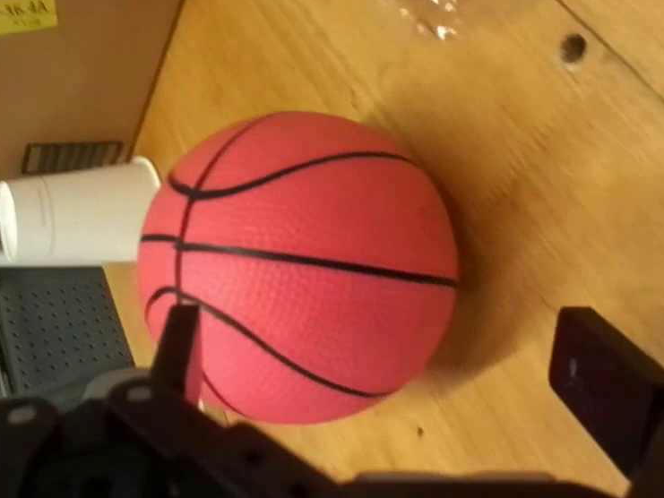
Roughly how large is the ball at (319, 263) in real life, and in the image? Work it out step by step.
True size: about 11.2 cm
Edges: (141, 293), (453, 242)
Size in the image = sqrt((453 - 141)^2 + (293 - 242)^2) = 316 px
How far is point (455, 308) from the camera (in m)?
0.262
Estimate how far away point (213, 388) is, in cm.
23.1
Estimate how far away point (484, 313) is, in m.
0.250
